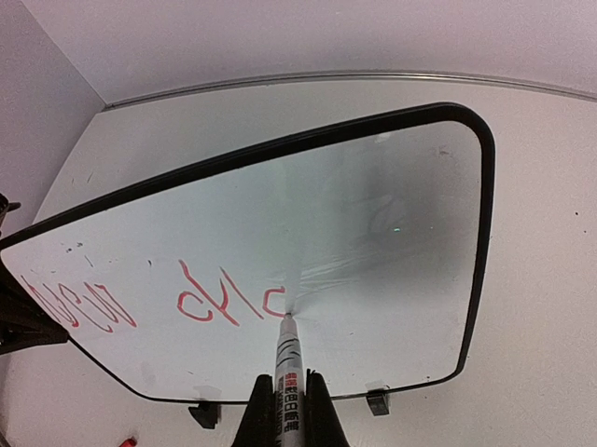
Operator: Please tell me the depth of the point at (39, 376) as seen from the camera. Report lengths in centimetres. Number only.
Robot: 34.8
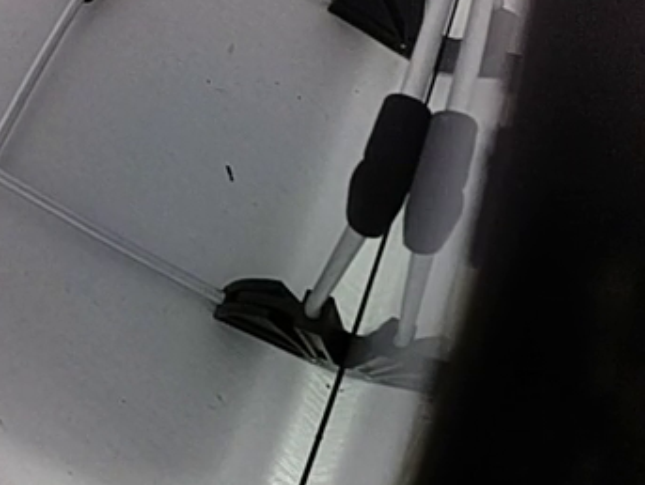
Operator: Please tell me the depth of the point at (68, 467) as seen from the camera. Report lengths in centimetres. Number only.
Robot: 19.0
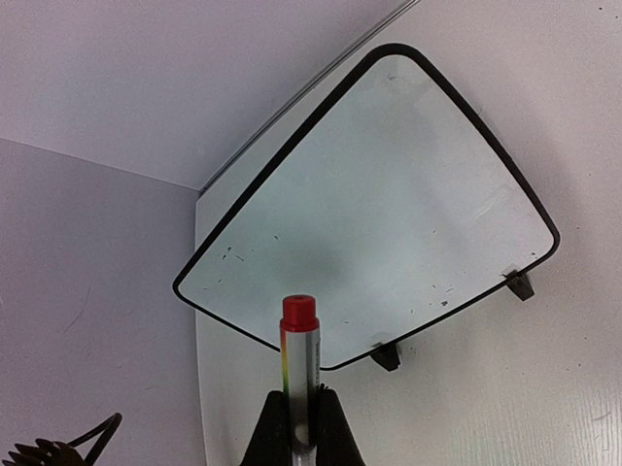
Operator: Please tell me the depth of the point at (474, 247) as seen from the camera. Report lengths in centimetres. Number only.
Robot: 22.9
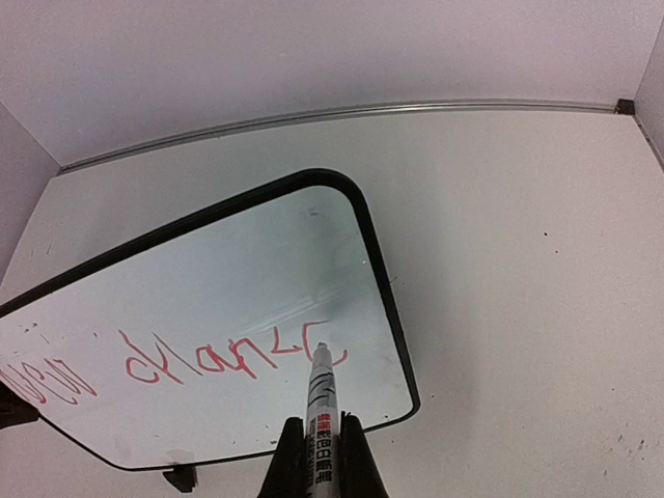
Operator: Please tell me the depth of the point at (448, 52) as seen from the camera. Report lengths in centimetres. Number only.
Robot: 40.1
